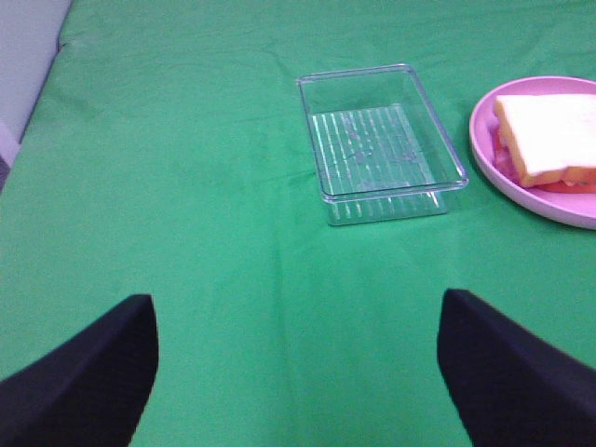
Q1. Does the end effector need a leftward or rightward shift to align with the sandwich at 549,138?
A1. right

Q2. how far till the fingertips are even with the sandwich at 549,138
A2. approx. 332 mm

